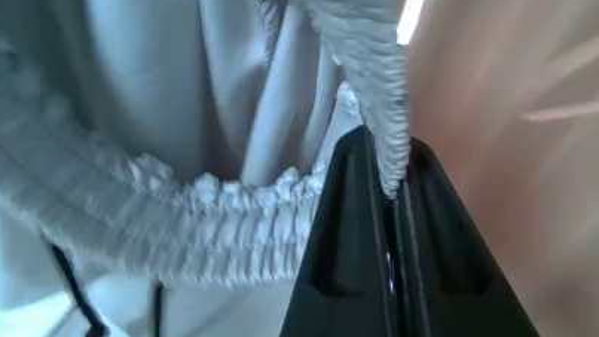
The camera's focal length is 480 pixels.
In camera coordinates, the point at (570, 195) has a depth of 71.3 centimetres.
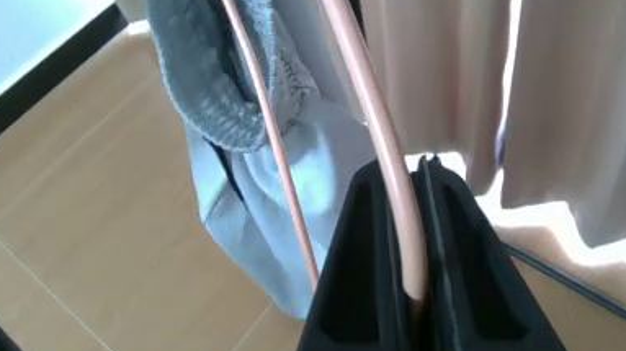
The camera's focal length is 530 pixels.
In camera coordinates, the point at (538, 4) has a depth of 70.2 centimetres.
